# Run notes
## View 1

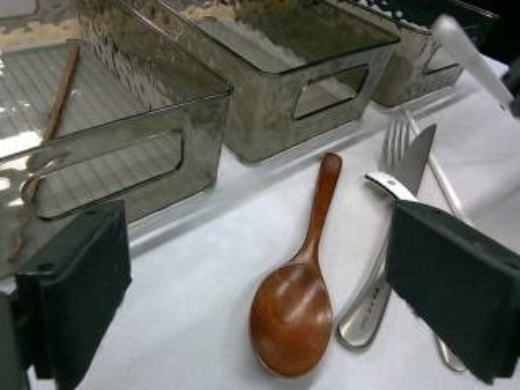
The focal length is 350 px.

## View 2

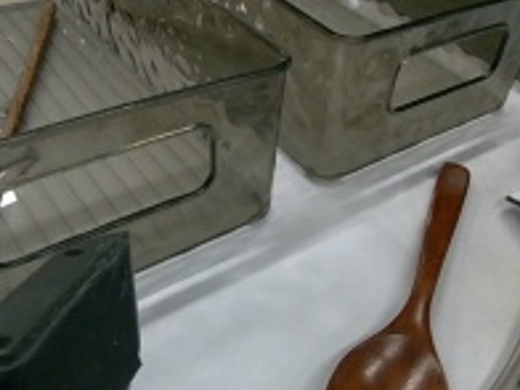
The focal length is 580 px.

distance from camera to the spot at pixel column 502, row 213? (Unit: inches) 10.7 inches
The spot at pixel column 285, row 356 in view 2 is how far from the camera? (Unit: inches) 8.1 inches
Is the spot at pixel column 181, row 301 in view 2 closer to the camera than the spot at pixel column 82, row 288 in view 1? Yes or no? No
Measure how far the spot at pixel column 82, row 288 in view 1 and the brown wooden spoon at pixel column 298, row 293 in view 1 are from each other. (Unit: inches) 5.1 inches
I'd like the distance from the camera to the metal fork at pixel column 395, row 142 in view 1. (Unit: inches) 13.0 inches
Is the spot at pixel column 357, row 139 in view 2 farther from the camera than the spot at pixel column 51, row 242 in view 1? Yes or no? Yes
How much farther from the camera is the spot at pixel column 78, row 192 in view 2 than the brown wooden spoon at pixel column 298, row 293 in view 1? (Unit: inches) 3.2 inches
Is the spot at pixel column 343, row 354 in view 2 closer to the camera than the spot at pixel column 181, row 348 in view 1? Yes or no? No
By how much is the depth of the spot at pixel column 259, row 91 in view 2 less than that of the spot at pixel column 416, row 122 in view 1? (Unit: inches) 6.1 inches
